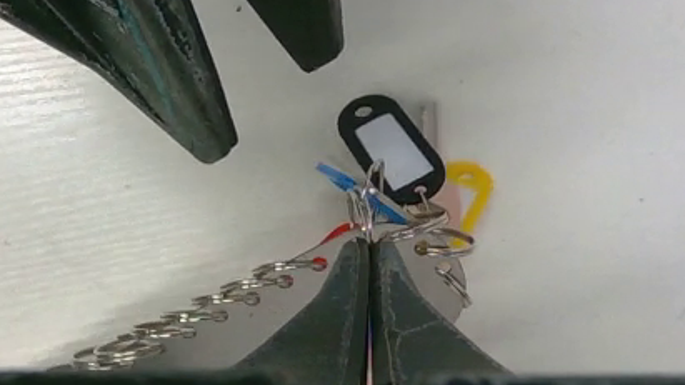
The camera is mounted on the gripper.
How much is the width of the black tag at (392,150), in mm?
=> 21 mm
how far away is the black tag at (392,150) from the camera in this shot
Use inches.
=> 8.0 in
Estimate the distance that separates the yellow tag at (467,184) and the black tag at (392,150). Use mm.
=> 40 mm
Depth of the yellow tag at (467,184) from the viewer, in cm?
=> 23.1 cm
